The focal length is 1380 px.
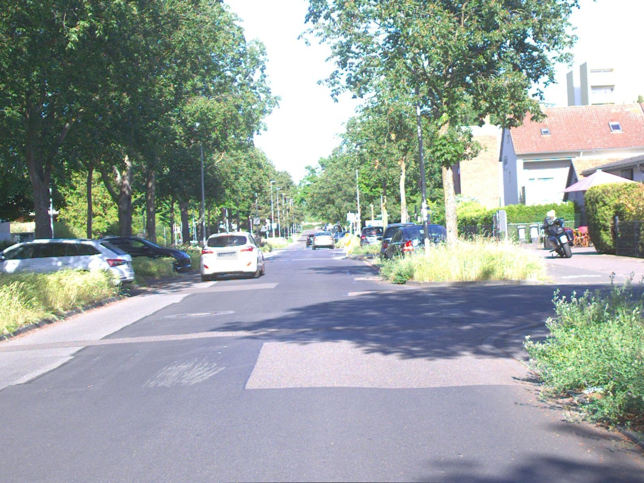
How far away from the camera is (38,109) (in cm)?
3903

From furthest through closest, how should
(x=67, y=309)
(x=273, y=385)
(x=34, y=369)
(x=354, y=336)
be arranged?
1. (x=67, y=309)
2. (x=354, y=336)
3. (x=34, y=369)
4. (x=273, y=385)

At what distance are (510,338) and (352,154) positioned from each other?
183 feet

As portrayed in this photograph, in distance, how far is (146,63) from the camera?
4109 cm

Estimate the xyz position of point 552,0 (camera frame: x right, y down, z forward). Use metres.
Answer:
(5.66, -5.88, 33.86)

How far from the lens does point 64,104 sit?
122ft

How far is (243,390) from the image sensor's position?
12.7 meters

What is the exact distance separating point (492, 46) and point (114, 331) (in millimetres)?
14694

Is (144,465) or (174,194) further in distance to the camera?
(174,194)

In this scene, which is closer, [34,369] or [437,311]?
[34,369]

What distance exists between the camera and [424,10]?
32.6 metres

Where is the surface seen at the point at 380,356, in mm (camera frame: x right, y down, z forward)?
(671, 1302, 15766)

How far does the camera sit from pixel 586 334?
12433mm

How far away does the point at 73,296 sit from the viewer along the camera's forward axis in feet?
89.3

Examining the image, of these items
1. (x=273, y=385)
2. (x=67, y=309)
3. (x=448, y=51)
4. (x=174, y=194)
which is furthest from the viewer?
(x=174, y=194)

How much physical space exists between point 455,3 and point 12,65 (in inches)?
456

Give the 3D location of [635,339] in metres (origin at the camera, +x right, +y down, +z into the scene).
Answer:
(2.66, 0.83, 11.71)

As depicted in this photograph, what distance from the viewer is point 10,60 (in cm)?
2984

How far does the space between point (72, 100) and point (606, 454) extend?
29.7 meters

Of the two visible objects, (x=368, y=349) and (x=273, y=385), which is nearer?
(x=273, y=385)

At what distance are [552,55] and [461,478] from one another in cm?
2899

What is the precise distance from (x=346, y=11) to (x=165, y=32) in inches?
303

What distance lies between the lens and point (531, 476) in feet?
27.5
